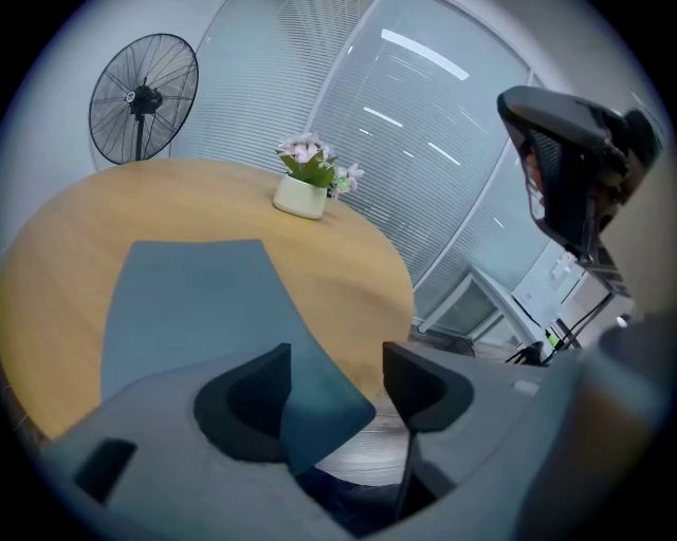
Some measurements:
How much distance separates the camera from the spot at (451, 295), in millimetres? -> 1174 millimetres from the camera.
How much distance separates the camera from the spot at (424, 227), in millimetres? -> 940 millimetres from the camera.
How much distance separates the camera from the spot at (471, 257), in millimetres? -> 1011 millimetres from the camera.
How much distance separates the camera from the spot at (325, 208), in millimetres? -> 505 millimetres from the camera.
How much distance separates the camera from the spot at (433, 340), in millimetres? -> 1351 millimetres from the camera.
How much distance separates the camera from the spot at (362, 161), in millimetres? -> 775 millimetres from the camera.
